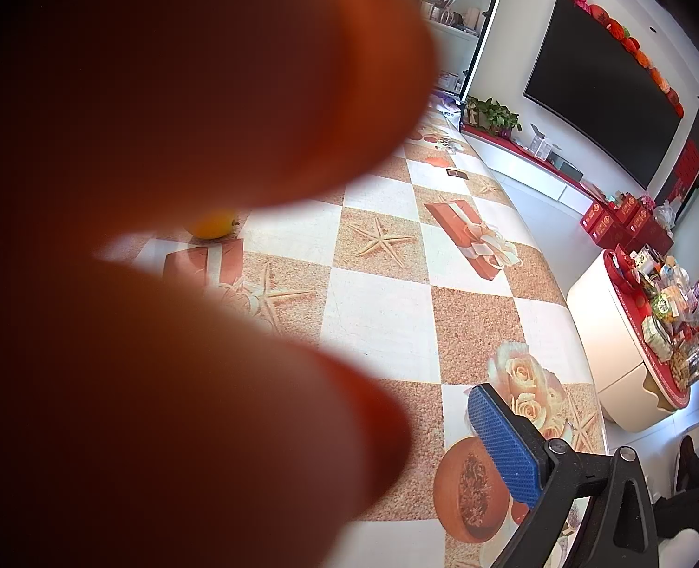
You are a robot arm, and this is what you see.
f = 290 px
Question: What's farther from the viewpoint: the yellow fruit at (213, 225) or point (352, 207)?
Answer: Point (352, 207).

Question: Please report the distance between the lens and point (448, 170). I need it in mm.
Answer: ~298 mm.

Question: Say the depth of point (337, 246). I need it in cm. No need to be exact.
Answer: ~18 cm.

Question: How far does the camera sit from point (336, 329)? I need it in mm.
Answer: ~140 mm.

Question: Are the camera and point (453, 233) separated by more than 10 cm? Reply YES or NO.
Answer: YES.

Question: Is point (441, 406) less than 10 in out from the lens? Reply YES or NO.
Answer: YES.

